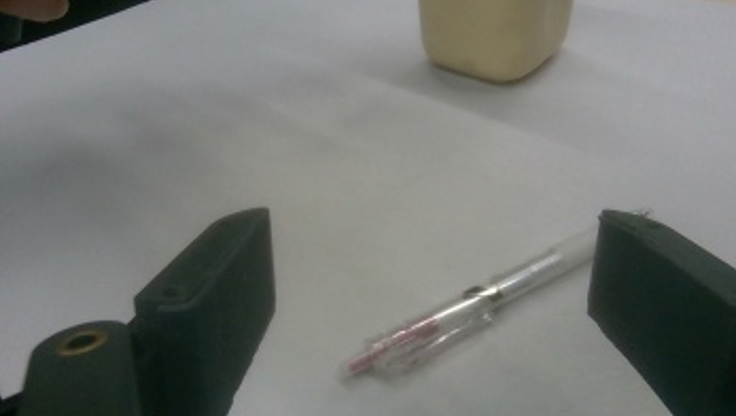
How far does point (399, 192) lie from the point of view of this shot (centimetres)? About 23.8 centimetres.
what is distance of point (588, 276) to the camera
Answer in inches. About 7.3 inches.
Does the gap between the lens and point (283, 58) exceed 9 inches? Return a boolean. True
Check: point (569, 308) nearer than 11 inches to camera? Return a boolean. True
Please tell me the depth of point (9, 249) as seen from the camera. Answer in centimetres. About 24.3 centimetres.
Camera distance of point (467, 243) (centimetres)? About 20.7 centimetres.
